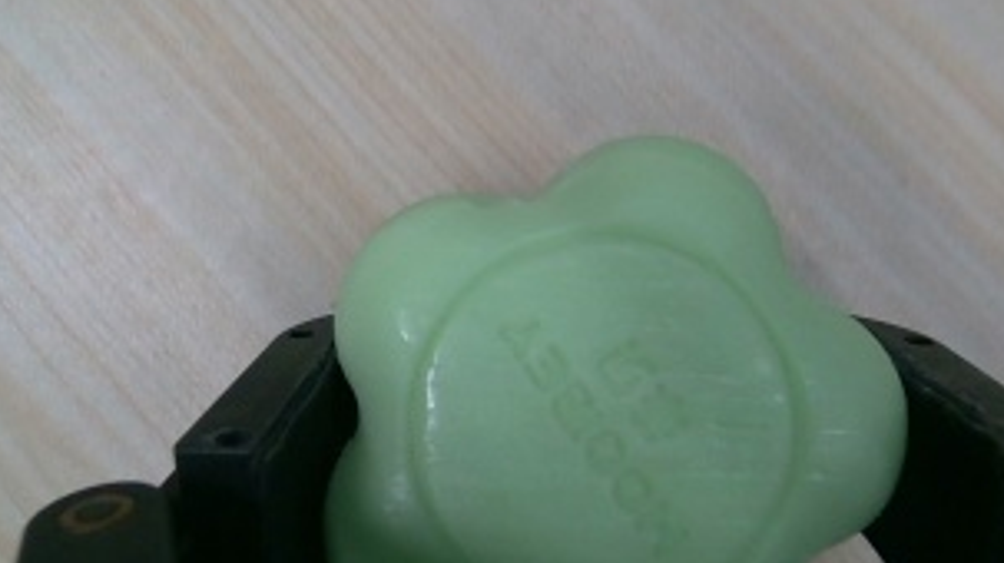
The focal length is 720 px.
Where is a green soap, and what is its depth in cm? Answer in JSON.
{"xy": [627, 445], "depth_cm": 6.8}
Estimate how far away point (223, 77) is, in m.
0.12
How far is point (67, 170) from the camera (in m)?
0.12
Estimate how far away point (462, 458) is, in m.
0.07
